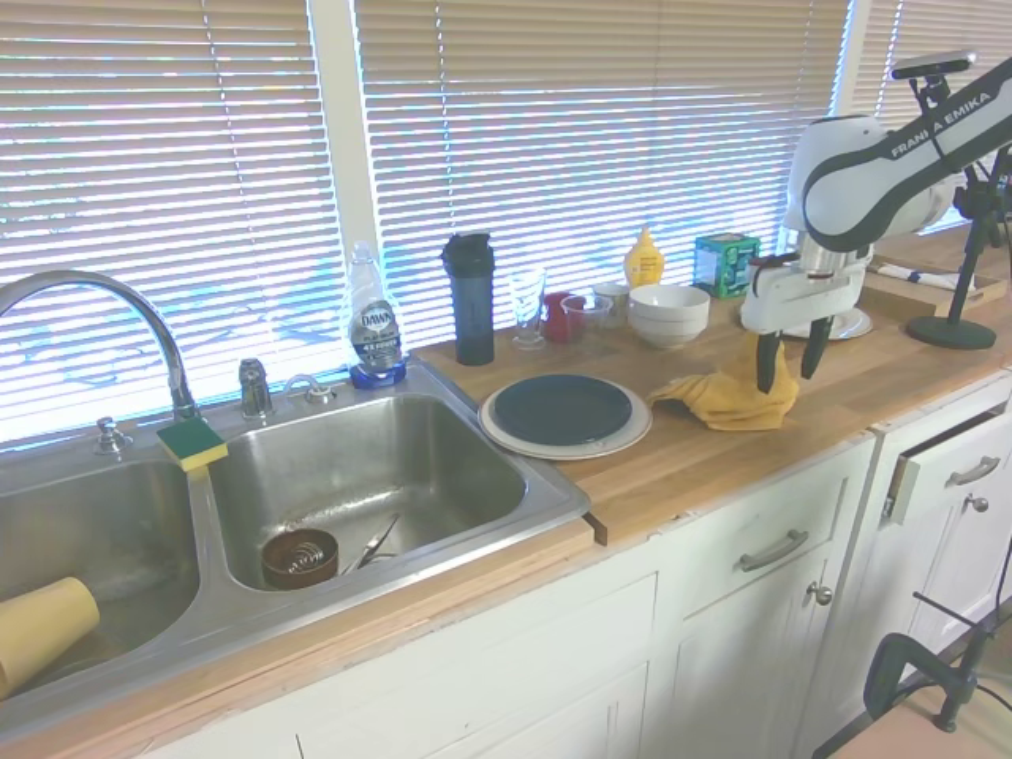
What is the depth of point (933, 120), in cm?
57.5
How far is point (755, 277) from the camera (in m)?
0.78
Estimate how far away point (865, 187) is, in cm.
62.5
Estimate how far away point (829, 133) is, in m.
0.73
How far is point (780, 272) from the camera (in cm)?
78.9
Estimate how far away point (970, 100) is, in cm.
55.2
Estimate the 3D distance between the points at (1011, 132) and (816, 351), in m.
0.39
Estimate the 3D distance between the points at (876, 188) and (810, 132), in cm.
16.5
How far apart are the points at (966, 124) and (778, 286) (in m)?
0.26
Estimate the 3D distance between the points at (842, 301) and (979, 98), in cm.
34.7
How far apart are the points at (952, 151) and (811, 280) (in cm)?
24.9
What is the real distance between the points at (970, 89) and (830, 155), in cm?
18.1
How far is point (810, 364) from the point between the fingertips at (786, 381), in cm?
4.5
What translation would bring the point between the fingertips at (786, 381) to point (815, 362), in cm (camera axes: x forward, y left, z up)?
-0.1, -4.0, 2.7
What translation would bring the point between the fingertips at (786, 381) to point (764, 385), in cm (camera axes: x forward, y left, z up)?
-2.5, 4.2, -0.4
